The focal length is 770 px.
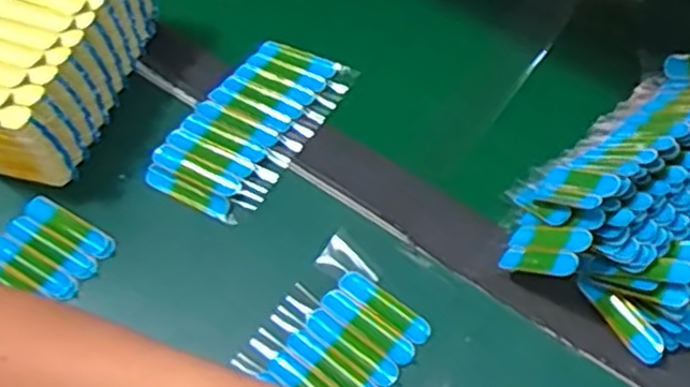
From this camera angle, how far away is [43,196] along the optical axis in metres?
0.514

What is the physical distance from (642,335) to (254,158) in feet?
0.872

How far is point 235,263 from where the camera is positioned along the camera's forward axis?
1.583 ft

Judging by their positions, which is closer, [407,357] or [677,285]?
[677,285]

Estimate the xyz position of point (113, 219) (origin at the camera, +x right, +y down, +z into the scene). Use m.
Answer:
(-0.146, 0.016, 0.509)

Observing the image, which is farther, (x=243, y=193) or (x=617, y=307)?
(x=243, y=193)

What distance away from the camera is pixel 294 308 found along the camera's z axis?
46.3 cm

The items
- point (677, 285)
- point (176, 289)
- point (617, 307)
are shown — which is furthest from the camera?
point (176, 289)

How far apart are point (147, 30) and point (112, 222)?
149 mm

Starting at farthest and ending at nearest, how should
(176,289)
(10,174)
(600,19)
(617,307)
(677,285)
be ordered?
(600,19)
(10,174)
(176,289)
(617,307)
(677,285)

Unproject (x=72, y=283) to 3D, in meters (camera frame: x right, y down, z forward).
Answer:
(-0.162, 0.053, 0.486)

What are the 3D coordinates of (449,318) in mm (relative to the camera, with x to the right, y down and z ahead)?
(62, 74, 452)

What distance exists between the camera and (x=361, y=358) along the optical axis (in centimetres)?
44.4

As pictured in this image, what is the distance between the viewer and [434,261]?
0.476m

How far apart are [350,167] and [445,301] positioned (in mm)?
111

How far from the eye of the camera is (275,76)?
555mm

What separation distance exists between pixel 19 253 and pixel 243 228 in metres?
0.135

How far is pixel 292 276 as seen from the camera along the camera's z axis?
47.0 cm

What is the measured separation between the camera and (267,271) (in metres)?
0.475

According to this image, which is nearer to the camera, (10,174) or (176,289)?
(176,289)

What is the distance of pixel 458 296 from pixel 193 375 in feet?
0.650

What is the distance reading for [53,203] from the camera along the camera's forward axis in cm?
51.7
